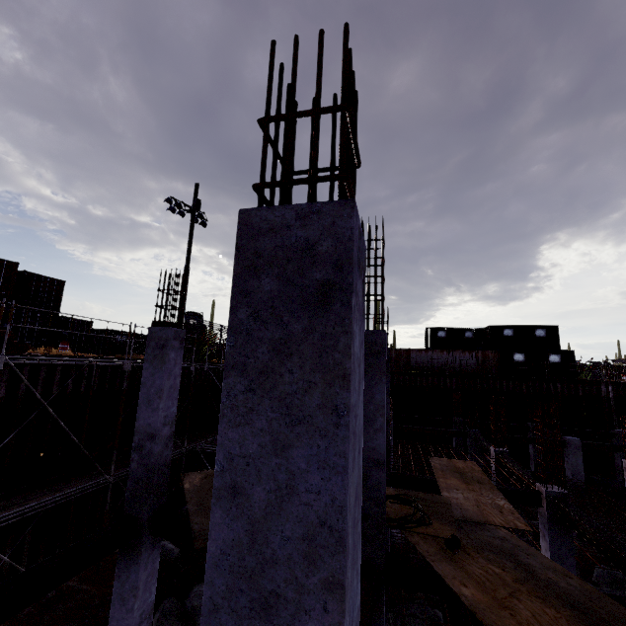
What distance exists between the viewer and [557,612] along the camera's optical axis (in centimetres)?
459

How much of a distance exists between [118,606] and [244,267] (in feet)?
29.3

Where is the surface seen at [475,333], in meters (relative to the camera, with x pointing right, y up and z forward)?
(18.12, -2.25, 35.22)

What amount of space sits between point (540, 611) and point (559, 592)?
74cm

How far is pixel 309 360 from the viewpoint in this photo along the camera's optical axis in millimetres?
1409

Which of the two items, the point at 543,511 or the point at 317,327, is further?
the point at 543,511

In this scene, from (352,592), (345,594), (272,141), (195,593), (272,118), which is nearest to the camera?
(345,594)

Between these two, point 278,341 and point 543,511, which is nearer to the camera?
point 278,341

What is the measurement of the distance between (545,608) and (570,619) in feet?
0.93

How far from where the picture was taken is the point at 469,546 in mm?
6245

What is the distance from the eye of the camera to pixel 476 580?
524cm

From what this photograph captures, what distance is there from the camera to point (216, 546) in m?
1.37

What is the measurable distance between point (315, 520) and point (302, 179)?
157cm

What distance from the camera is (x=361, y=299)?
180 cm

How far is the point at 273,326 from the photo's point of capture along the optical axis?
1482 millimetres

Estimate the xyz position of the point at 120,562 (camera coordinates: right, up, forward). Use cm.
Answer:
(-411, -534, 678)

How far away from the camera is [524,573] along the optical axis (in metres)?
5.48

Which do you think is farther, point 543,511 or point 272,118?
point 543,511

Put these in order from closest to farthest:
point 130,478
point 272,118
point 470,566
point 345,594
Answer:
point 345,594 → point 272,118 → point 470,566 → point 130,478

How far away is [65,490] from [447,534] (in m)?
10.8

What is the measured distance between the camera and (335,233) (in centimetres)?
149

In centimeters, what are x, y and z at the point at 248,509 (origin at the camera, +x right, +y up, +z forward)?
(-28, -85, 136)

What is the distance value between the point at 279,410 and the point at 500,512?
30.0ft
